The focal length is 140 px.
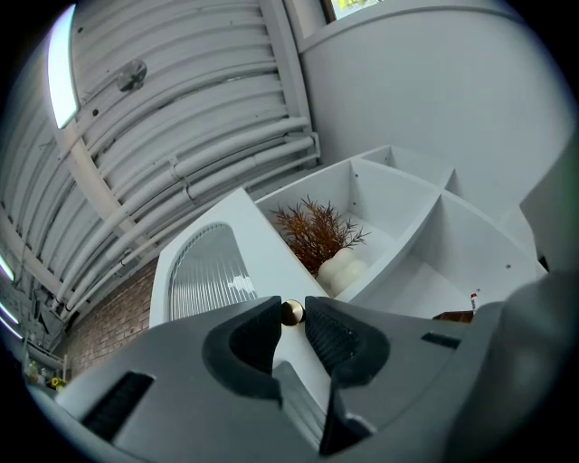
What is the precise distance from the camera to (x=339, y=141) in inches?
37.82

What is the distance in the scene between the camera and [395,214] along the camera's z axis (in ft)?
1.29

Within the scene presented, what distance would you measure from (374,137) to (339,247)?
2.791 ft

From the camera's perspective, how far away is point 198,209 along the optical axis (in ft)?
2.79

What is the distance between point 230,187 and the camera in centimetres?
93.1

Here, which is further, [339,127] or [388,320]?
[339,127]

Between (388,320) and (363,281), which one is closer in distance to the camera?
(388,320)

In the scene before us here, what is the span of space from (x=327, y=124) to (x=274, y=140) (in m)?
0.52

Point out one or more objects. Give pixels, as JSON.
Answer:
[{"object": "small round brass knob", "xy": [291, 314]}]

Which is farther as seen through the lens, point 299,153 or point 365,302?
point 299,153

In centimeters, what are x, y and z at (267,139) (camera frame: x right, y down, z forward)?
(-23.2, -86.1, 116.3)

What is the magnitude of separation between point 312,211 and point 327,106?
42.06 inches

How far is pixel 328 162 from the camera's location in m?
1.20

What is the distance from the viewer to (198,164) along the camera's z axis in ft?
2.23

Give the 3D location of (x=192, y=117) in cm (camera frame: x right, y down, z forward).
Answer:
(-78.1, -88.6, 74.9)

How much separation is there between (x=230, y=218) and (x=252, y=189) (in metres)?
0.94

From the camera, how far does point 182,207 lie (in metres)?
0.82

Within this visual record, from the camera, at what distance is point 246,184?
946 millimetres
